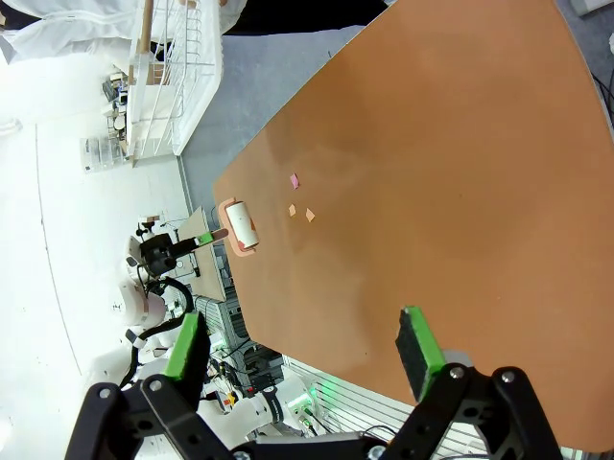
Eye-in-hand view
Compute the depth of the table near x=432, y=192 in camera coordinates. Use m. approximately 0.4 m
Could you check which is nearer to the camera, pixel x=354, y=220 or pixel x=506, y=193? pixel x=506, y=193
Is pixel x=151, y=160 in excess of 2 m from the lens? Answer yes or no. yes
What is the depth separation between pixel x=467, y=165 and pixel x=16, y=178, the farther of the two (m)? approximately 2.5 m
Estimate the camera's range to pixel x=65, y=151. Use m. approximately 3.3 m
